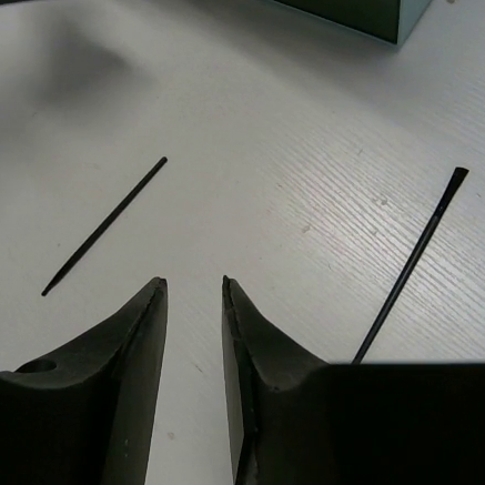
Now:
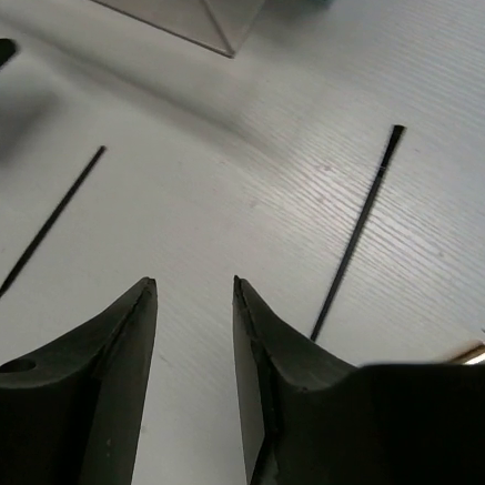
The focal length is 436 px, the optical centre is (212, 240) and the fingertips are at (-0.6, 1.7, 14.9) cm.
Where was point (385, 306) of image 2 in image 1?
[430, 347]
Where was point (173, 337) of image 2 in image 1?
[210, 348]
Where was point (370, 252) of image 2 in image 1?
[420, 290]
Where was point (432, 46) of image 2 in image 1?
out of view
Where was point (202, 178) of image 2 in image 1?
[257, 198]
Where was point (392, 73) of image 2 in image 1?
[461, 117]
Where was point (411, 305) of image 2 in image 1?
[457, 349]
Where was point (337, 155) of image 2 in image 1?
[396, 191]
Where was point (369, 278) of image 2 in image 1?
[415, 316]
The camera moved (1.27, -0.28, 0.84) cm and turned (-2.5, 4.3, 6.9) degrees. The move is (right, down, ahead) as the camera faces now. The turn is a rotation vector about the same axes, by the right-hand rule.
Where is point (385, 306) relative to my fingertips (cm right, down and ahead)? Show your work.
Same point in image 1: (430, 347)
Lens distortion: small
With the camera's turn undone = (430, 347) rotated by (2.5, -4.3, -6.9) degrees = (399, 300)
Parallax in x = 399 − 385 = 14 px
Pixels from centre = 399 − 212 = 187 px
Depth = (focal length × move right − pixels from centre × move ahead) / parallax = (436 × 1.27 − 187 × 0.84) / 14 = (553.72 − 157.08) / 14 = 396.64 / 14 = 28.3 cm
Right of the camera = (x − centre x) × depth / focal length = (385 − 212) × 28.3 / 436 = 11.2 cm
Down from the camera = (y − centre y) × depth / focal length = (306 − 240) × 28.3 / 436 = 4.3 cm
From the fingertips = (right, down, depth) − fingertips = (11.2, 4.3, 28.3) − (-0.6, 1.7, 14.9) = (11.8, 2.6, 13.4) cm
Would closing now pinch that exact spot? no
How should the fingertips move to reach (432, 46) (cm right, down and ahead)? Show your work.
Same point in image 1: out of view, so can't triangulate
Depth ≈ 28.7 cm
Right of the camera ≈ 14.7 cm
Down from the camera ≈ -13.0 cm
From the fingertips = (right, down, depth) − fingertips = (14.7, -13.0, 28.7) − (-0.6, 1.7, 14.9) = (15.3, -14.7, 13.8) cm
Would closing now pinch that exact spot? no
